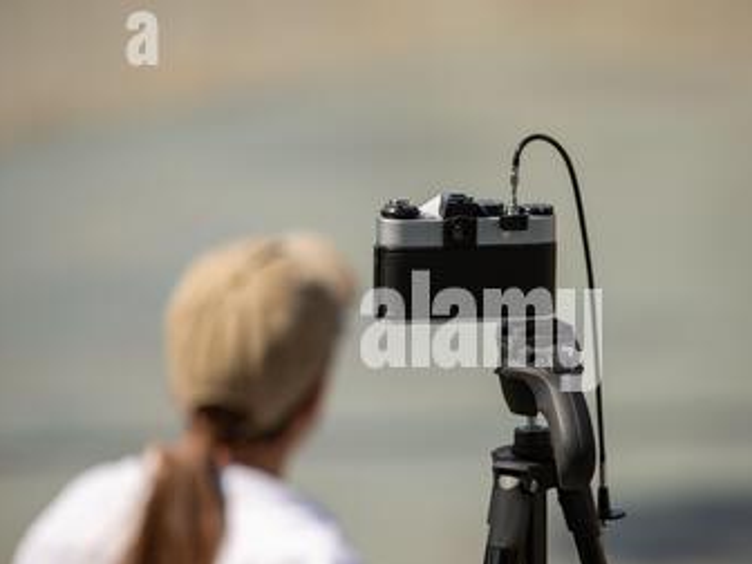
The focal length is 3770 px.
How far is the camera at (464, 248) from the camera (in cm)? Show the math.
Edge pixels: (373, 256), (557, 256)
Real span ≈ 21.6 cm
Apparent span = 557 - 373 = 184 px
Distance = focal length · real span / apparent span = 3770 · 21.6 / 184 = 442.6 cm
